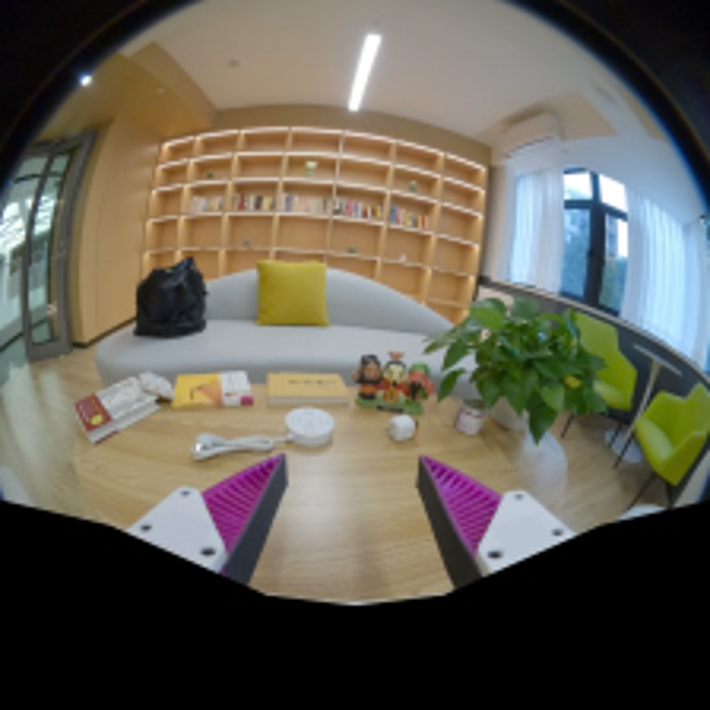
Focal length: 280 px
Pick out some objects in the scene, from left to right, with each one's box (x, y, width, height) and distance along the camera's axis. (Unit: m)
light gray sofa: [95, 269, 355, 118], 1.600 m
black leather bag: [133, 257, 73, 82], 0.980 m
wooden bookshelf: [143, 127, 345, 196], 2.752 m
yellow book: [171, 371, 83, 38], 0.619 m
yellow pillow: [257, 260, 73, 66], 1.429 m
yellow book: [266, 371, 86, 35], 0.661 m
white round power strip: [285, 409, 48, 38], 0.519 m
colorful figurine set: [352, 352, 82, 63], 0.673 m
green potted plant: [425, 298, 180, 146], 0.490 m

